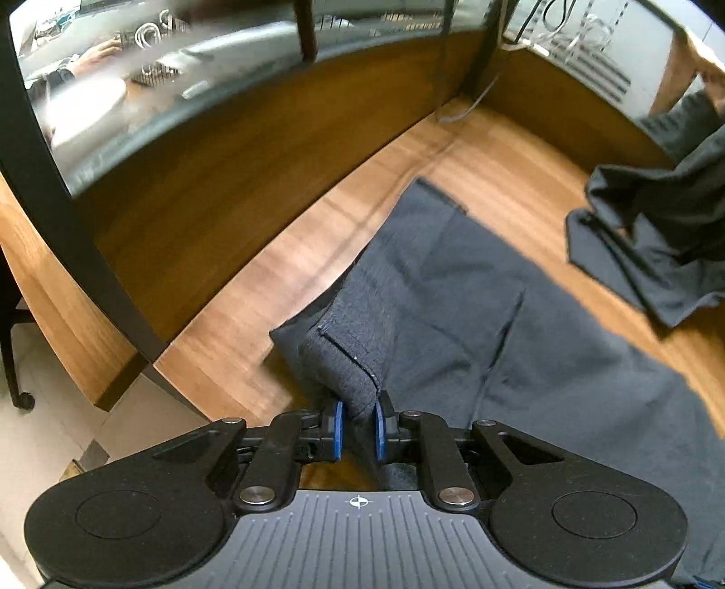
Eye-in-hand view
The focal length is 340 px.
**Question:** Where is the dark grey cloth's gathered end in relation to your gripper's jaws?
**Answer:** Between the jaws

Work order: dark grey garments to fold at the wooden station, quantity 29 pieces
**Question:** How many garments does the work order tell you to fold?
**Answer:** 29 pieces

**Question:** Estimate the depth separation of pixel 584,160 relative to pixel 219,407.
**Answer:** The depth of pixel 584,160 exceeds that of pixel 219,407 by 0.235 metres.

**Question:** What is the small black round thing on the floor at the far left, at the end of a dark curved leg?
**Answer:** A caster wheel

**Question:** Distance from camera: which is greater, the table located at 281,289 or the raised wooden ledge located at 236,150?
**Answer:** Between the table located at 281,289 and the raised wooden ledge located at 236,150, the object deeper in the scene is the table.

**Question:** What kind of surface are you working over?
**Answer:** You are working over a wooden tabletop with raised wooden sides.

